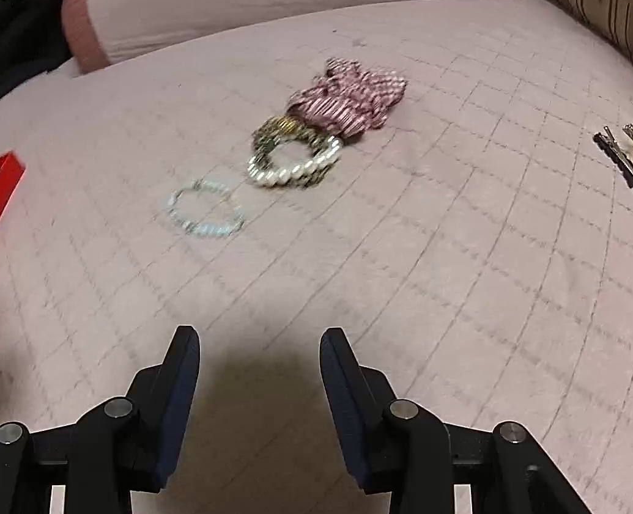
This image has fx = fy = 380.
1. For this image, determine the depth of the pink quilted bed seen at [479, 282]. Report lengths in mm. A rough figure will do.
184 mm
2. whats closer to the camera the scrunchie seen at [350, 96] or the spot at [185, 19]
The scrunchie seen at [350, 96]
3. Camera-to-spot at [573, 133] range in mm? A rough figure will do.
235 mm
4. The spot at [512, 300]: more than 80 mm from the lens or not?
Yes
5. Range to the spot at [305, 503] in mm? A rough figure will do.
136 mm
